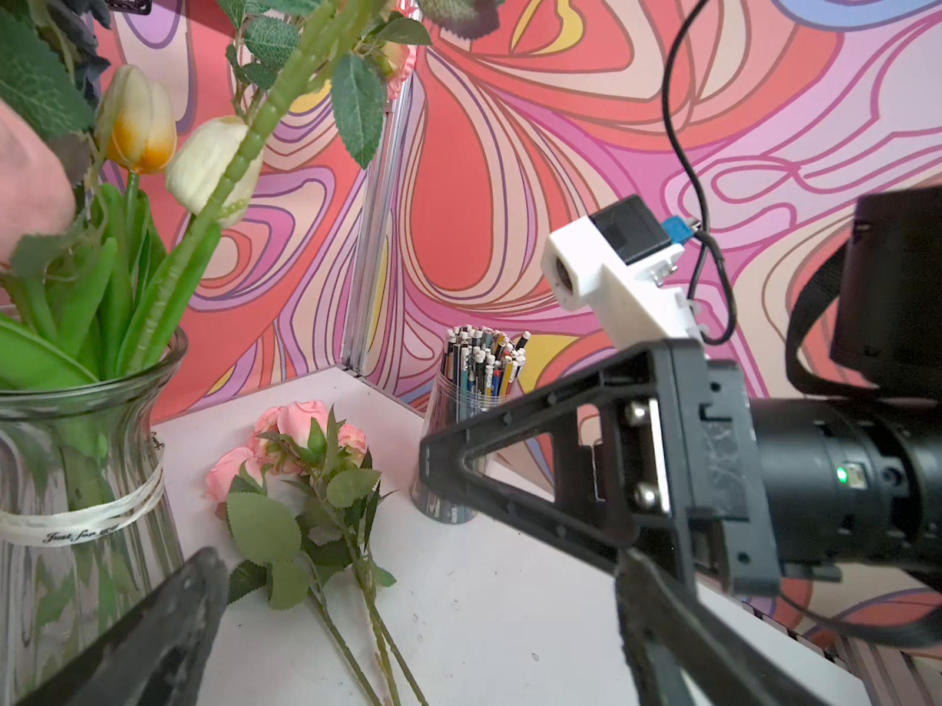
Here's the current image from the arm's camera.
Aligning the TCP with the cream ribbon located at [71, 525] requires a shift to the left.
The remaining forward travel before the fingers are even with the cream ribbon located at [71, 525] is six centimetres.
